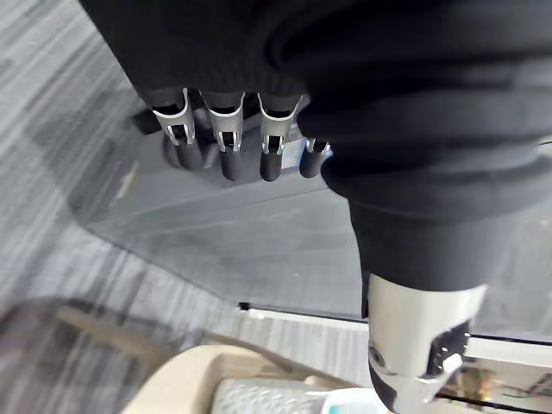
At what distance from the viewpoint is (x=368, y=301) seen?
0.12 metres

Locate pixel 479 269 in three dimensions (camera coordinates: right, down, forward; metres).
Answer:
(0.064, 0.017, 0.084)

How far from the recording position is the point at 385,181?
6.9 cm

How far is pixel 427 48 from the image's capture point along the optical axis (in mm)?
44

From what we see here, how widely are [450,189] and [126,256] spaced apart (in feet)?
2.42

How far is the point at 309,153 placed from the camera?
0.15 metres

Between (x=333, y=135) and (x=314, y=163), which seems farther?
(x=314, y=163)

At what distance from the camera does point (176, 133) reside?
14.4 centimetres

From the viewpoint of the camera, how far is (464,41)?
4.2 cm

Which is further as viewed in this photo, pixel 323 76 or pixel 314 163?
pixel 314 163

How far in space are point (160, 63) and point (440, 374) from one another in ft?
0.54

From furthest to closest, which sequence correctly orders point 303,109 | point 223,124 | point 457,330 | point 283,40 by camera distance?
point 223,124 → point 457,330 → point 303,109 → point 283,40

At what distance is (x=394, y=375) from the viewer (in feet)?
0.43

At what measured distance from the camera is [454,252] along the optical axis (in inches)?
3.08

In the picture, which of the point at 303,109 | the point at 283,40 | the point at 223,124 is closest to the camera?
the point at 283,40

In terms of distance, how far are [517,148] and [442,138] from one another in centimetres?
1.7

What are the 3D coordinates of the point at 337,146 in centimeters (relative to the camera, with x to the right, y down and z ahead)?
(1.5, -1.9, 7.2)

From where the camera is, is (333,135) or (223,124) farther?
(223,124)

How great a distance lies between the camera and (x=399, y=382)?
0.13 metres

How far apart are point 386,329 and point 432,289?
3.7cm

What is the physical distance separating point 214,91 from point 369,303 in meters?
0.11

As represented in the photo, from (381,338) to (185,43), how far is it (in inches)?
5.36

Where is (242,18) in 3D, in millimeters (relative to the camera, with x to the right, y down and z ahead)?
(-8, -40, 53)
